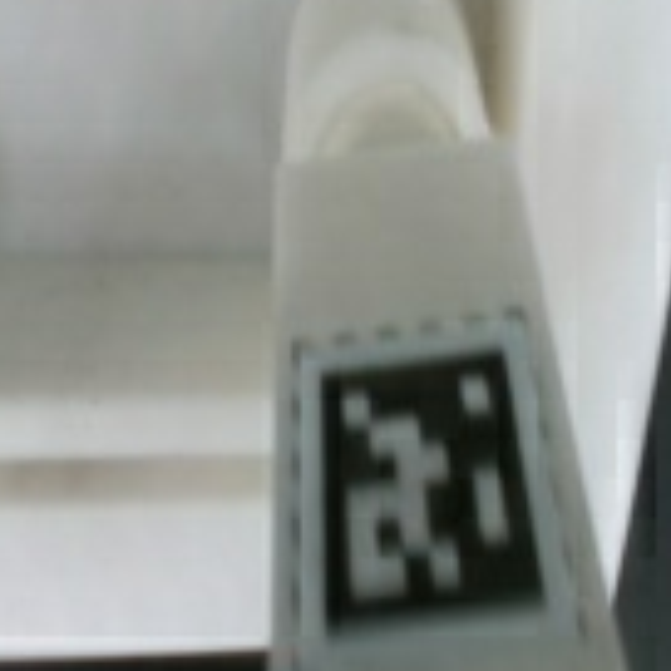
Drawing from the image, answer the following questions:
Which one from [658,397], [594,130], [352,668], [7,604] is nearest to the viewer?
[352,668]

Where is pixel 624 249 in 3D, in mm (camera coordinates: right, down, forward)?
(46, -8, 121)

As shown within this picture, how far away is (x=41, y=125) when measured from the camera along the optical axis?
14.1cm

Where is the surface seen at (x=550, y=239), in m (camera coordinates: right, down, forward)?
(0.034, -0.009, 0.120)

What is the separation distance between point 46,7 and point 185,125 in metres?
0.024

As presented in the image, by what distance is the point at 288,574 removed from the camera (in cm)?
7.5

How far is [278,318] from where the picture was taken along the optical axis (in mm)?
91

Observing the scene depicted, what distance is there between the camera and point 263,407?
0.424 ft

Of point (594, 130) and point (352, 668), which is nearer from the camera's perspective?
point (352, 668)

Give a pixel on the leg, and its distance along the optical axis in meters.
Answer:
(431, 490), 0.077 meters

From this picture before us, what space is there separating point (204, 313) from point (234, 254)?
1.1cm

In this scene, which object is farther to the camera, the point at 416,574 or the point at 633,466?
the point at 633,466

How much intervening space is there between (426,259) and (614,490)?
0.202 ft

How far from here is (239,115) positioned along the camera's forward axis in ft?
0.460

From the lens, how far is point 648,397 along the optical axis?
0.130 metres

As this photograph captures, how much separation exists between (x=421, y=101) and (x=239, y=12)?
3.8 centimetres

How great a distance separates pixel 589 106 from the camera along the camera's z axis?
114 mm

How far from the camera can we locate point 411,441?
0.264 feet
